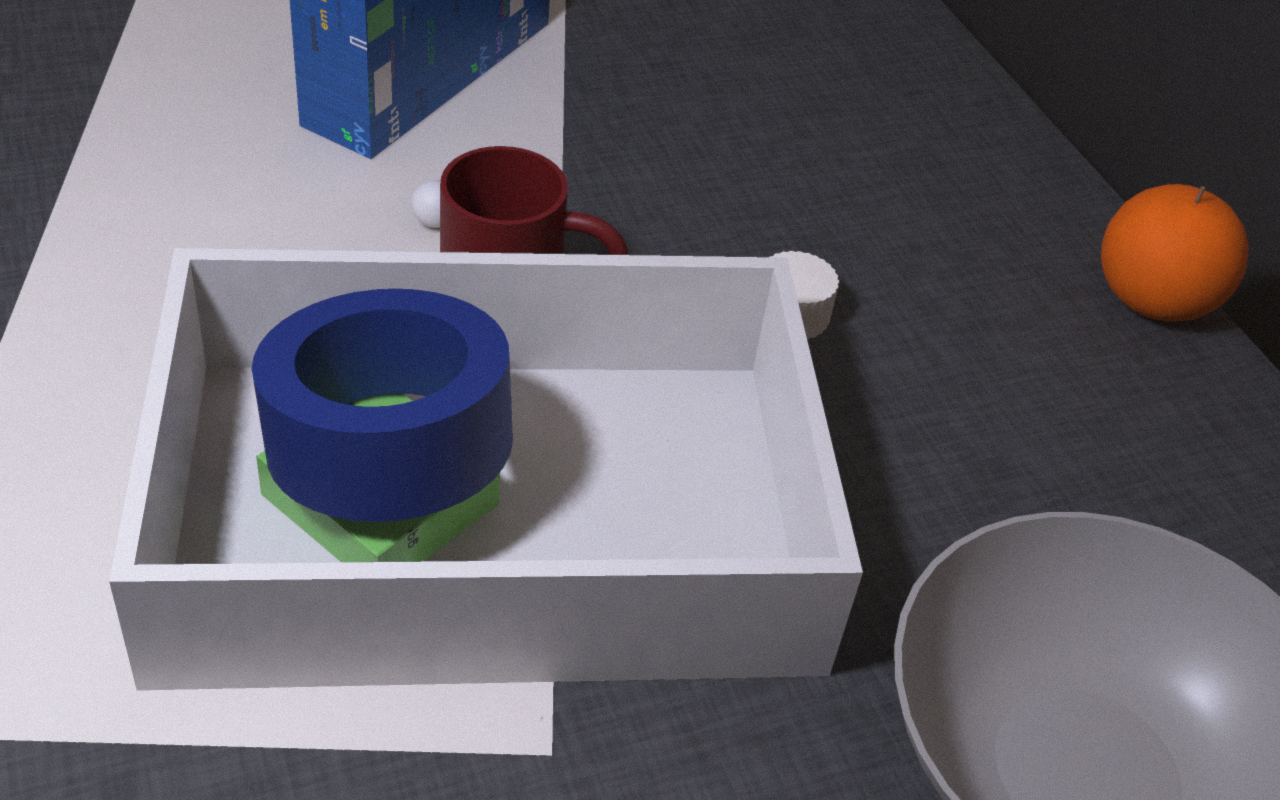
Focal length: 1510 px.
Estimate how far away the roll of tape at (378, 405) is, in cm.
64.7
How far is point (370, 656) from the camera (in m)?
0.634
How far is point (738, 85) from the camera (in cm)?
100.1
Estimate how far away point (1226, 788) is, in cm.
64.3
